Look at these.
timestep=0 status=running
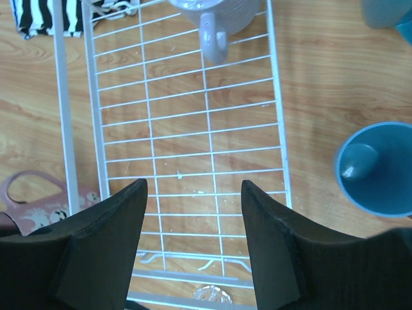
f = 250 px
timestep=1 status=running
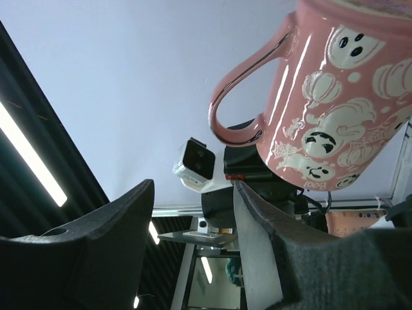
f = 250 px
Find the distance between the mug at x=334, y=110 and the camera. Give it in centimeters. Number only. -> 14.6
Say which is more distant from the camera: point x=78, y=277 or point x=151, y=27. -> point x=151, y=27
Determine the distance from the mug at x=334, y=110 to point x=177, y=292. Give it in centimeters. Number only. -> 486.4
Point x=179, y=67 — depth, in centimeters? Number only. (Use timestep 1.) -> 60.9
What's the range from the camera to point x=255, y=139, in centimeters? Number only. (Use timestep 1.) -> 20.0
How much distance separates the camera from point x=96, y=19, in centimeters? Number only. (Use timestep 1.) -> 57.1
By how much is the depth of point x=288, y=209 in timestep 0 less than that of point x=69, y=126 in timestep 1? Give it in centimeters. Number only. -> 67.7
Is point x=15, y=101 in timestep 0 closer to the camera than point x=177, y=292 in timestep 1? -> Yes
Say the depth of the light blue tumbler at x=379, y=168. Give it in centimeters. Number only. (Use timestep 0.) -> 28.7
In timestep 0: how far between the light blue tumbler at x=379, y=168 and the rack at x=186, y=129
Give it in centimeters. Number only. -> 25.1
